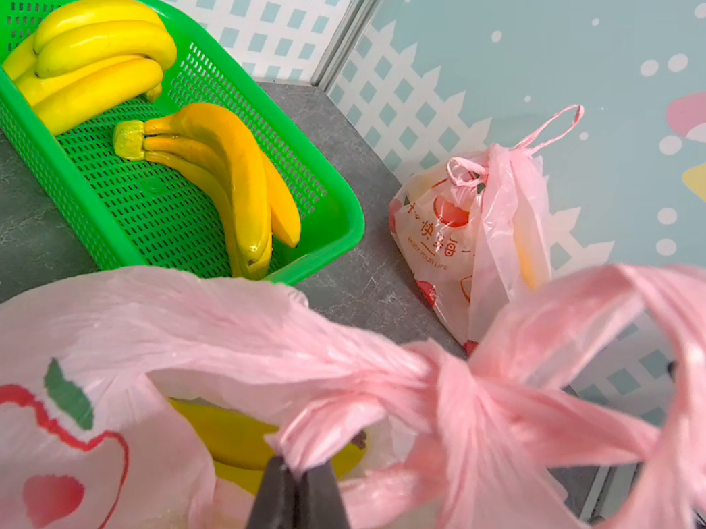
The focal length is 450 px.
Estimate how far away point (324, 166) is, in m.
0.490
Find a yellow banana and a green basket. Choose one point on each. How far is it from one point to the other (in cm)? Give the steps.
Yellow banana: pixel (88, 43), depth ≈ 41.8 cm
Green basket: pixel (142, 218), depth ≈ 44.5 cm
Difference across the image ≈ 15.5 cm
Depth difference = 44.5 − 41.8 = 2.7 cm
Distance = √(difference across the image² + depth difference²) = √(15.5² + 2.7²) = 15.7 cm
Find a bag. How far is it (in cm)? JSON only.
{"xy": [471, 209], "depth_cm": 53.0}
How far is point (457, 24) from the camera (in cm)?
72.9
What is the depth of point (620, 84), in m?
0.595
